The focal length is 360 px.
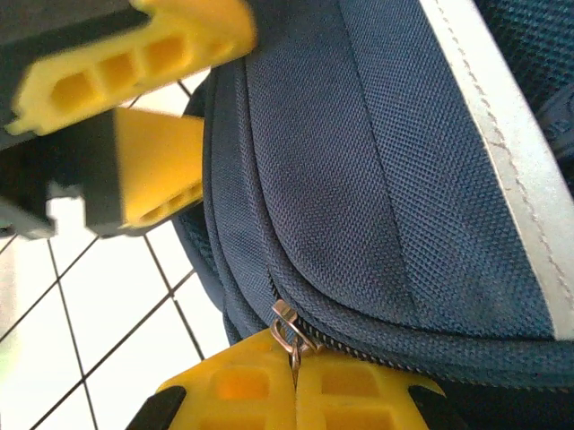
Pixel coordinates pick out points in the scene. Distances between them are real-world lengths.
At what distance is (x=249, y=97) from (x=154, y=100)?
0.27 meters

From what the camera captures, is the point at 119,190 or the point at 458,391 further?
the point at 119,190

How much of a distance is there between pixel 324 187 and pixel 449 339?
0.04m

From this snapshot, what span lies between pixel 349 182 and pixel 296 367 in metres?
0.04

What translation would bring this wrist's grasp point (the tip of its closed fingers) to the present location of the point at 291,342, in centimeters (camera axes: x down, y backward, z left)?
(-0.7, 1.4, 0.1)

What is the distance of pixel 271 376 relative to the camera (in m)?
0.07

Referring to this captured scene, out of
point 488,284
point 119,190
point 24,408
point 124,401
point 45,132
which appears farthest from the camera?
point 24,408

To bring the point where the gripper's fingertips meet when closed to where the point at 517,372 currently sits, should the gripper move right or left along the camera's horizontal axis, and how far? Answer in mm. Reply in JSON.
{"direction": "right", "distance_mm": 35}

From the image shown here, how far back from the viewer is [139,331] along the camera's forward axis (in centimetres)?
25.4

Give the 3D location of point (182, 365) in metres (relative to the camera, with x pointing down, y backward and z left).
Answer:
(0.095, -0.228, 0.068)

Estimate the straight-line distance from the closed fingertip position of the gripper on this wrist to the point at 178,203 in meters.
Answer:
0.09

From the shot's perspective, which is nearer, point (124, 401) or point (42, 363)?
point (124, 401)

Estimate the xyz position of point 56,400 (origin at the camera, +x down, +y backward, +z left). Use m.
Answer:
(0.141, -0.271, 0.178)

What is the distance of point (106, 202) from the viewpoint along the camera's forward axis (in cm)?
14.6

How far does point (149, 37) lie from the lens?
0.07 meters

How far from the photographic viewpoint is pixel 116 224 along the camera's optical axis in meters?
0.14

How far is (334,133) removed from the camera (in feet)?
0.27

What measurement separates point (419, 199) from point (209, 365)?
0.05 metres

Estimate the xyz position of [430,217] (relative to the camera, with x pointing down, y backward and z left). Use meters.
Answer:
(0.000, -0.068, -0.028)

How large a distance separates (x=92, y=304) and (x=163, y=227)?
8.9 cm

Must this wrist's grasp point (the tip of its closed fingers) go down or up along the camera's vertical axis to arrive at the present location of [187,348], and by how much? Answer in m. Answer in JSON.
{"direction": "down", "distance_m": 0.050}

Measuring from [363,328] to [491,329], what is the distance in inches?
0.86

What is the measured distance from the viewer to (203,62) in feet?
0.30

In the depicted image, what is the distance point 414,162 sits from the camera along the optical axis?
0.07m

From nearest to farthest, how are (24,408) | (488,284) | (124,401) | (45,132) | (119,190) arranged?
(488,284), (45,132), (119,190), (124,401), (24,408)

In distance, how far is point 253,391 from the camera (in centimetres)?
7.0

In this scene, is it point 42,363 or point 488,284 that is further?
point 42,363
